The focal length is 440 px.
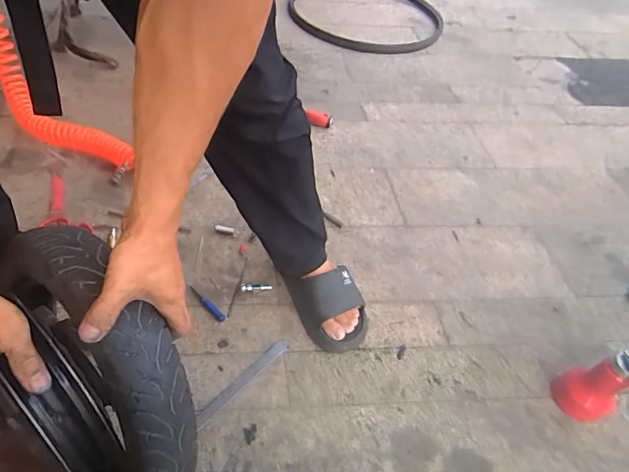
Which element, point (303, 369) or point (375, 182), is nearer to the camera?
point (303, 369)

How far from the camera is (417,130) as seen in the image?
1226mm

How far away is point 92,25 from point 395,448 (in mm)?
1553

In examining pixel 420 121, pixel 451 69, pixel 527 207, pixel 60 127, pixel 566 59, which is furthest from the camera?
pixel 566 59

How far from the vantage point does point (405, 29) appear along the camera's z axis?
5.297ft

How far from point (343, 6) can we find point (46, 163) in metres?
1.156

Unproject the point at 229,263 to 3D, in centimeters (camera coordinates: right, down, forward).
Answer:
(-17.0, 5.6, 84.5)

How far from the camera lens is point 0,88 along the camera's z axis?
1.002m

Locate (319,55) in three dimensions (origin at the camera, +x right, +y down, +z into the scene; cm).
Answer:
(0.3, -52.2, 137.9)

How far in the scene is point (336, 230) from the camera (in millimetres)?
947

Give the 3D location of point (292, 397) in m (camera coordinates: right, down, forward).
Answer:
(-0.036, 0.263, 0.684)

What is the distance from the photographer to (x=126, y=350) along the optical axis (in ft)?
1.162

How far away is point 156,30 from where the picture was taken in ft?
1.031

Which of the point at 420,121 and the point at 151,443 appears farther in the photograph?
the point at 420,121

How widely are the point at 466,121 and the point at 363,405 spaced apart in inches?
34.50

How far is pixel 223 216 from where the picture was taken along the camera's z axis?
91.7 cm

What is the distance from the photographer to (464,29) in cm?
162.0

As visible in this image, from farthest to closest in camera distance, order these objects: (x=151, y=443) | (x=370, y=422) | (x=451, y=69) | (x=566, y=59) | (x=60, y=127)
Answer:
1. (x=566, y=59)
2. (x=451, y=69)
3. (x=60, y=127)
4. (x=370, y=422)
5. (x=151, y=443)

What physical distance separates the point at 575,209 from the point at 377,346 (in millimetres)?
647

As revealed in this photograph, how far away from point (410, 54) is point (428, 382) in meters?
1.099

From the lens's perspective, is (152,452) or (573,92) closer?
(152,452)

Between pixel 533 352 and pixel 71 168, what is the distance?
101.5 centimetres

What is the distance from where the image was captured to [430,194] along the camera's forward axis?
3.513 ft
